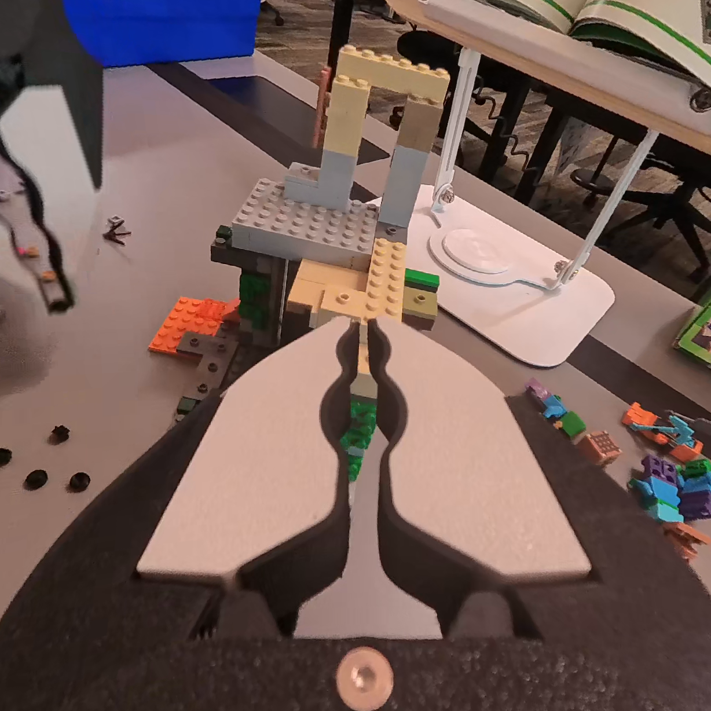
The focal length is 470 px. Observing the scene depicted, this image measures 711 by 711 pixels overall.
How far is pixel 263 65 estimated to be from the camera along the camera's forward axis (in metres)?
0.674

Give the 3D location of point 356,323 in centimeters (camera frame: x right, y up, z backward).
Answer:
(0.1, 0.8, -12.3)

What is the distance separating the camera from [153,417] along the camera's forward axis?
24.5 cm

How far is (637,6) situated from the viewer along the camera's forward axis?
0.726ft

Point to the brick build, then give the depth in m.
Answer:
[320, 216], 0.225 m

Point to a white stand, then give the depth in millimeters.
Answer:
[519,294], 380 millimeters

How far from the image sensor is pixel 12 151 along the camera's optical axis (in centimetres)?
18.6

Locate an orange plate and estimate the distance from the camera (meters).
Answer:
(194, 319), 0.295 meters

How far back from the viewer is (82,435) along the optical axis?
0.231 meters

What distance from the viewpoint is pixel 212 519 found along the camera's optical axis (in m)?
0.071

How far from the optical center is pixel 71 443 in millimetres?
228

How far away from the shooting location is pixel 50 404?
0.788 feet

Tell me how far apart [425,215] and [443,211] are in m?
0.019

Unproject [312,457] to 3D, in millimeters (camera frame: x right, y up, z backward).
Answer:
(-7, -18, -82)
